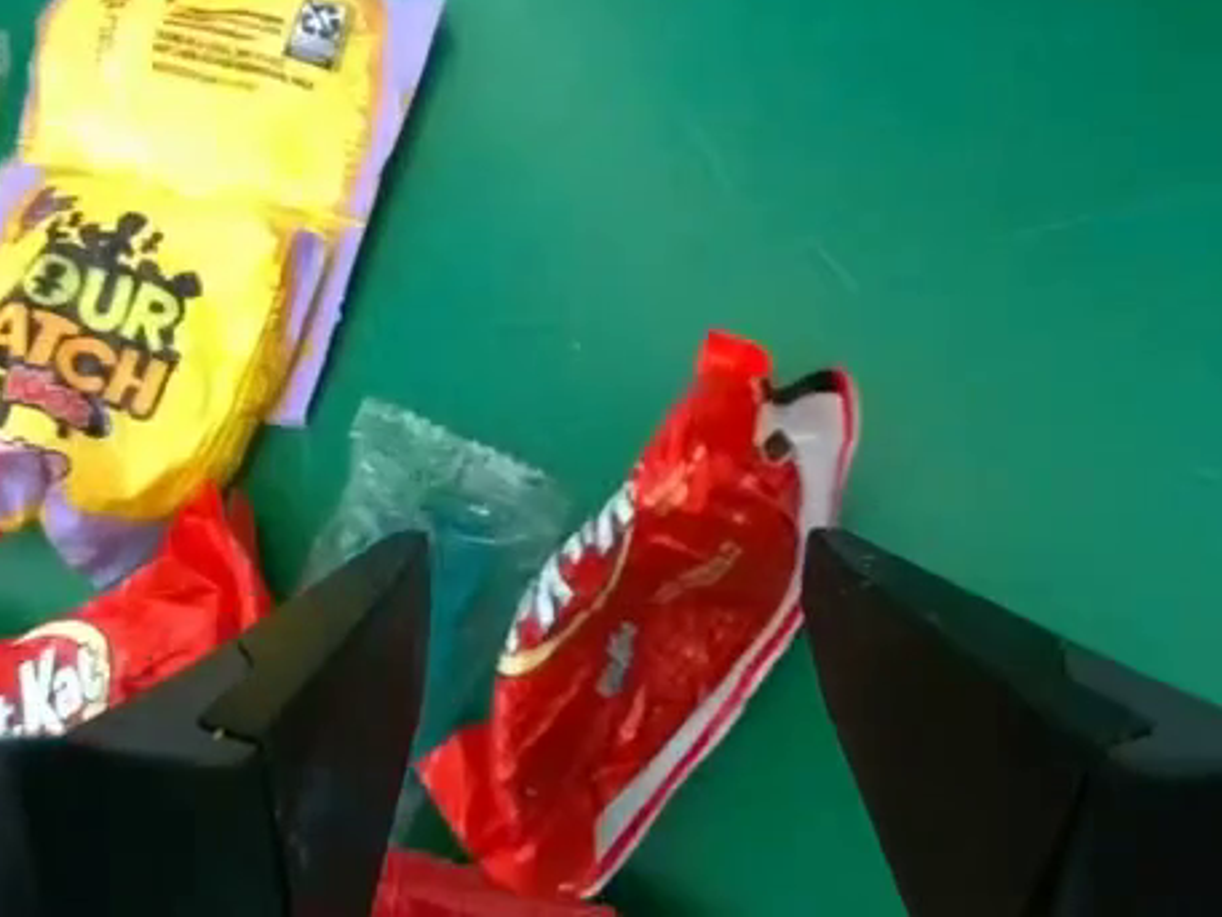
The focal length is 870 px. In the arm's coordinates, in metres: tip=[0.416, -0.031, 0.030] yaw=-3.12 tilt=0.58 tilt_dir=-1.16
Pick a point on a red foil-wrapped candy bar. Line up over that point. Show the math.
Red foil-wrapped candy bar: at (651, 621)
Where the gripper would land: (625, 582)
Offset right in the image: about 0.003 m
Offset up in the image: about -0.005 m
Image right, in the arm's axes = (cos(yaw), sin(yaw)) = (cos(-3.12), sin(-3.12)) = (-1.000, -0.022)
Image up, in the arm's axes = (-sin(yaw), cos(yaw)) = (0.022, -1.000)
Move = offset right * image right + offset up * image up = 0.003 * (-1.000, -0.022) + (-0.005) * (0.022, -1.000) = (-0.003, 0.005) m
Target = tip + move = (0.416, -0.031) + (-0.003, 0.005) = (0.413, -0.026) m
Distance to move = sqrt((-0.003)^2 + 0.005^2) = 0.006 m
Lined up before moving (within 0.02 m)? 0.006 < 0.02, so yes
